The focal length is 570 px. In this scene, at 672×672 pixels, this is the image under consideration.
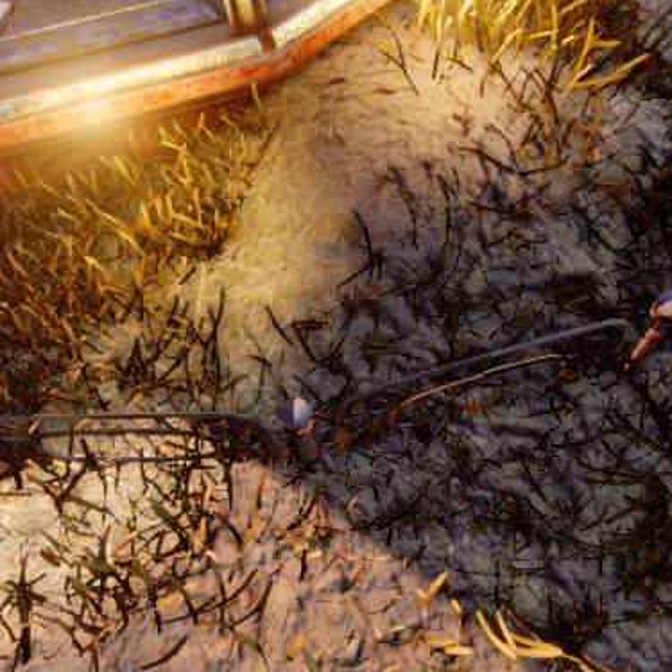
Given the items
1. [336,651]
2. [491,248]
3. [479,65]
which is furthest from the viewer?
[479,65]

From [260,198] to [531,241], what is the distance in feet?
6.18

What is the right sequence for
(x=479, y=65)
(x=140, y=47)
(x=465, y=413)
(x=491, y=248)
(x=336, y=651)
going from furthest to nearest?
(x=479, y=65) > (x=140, y=47) > (x=491, y=248) > (x=465, y=413) > (x=336, y=651)

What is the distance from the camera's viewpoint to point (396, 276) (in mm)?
3358

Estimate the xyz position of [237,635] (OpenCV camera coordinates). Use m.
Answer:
(-0.41, 1.26, 2.40)

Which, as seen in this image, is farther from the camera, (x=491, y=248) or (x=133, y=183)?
(x=133, y=183)

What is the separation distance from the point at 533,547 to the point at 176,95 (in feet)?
11.2

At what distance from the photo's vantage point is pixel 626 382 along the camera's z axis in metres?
3.26

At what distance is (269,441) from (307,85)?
270cm

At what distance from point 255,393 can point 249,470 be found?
1.63 ft

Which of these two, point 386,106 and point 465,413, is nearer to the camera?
point 465,413

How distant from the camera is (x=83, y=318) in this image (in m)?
3.99

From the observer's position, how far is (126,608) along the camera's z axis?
275 centimetres

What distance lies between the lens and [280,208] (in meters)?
4.01

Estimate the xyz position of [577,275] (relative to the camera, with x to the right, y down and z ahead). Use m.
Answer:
(1.49, -0.37, 3.51)

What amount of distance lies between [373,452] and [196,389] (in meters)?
1.23

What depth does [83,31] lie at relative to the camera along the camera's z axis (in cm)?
411

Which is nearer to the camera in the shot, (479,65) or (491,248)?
(491,248)

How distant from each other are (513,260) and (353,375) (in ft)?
3.94

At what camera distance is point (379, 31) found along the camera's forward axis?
444cm

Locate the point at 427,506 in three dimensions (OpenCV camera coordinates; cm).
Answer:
(50, 93, 312)

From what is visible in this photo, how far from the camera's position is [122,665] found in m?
2.71

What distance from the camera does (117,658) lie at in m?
2.74
